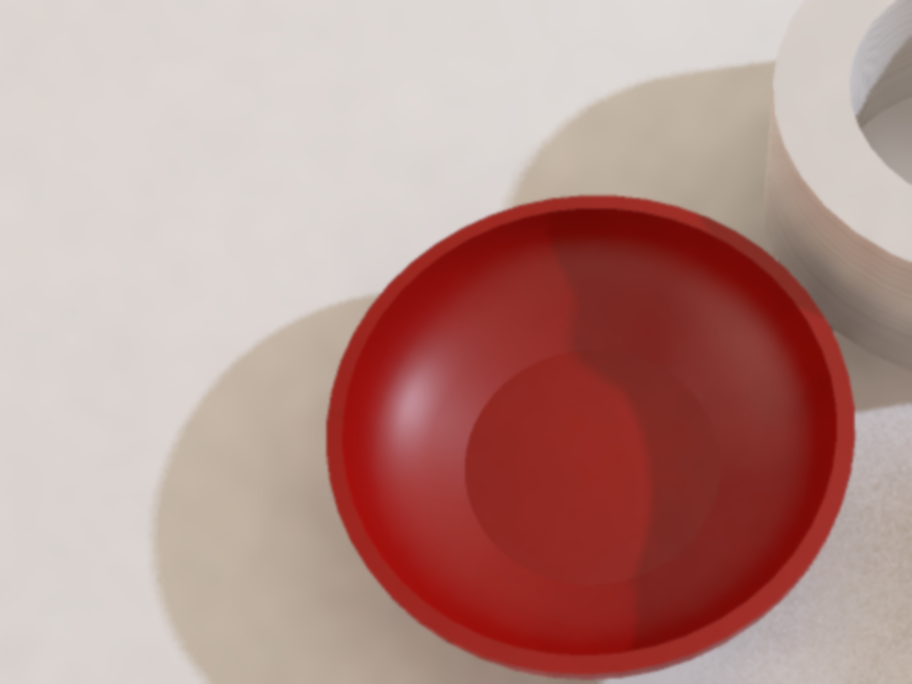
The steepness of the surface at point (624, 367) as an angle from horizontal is 0 deg.
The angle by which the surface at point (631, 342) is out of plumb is 65 deg.
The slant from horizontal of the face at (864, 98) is 90 deg.
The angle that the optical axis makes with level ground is 60 deg.
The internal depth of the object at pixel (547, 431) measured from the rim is 2.9 centimeters.
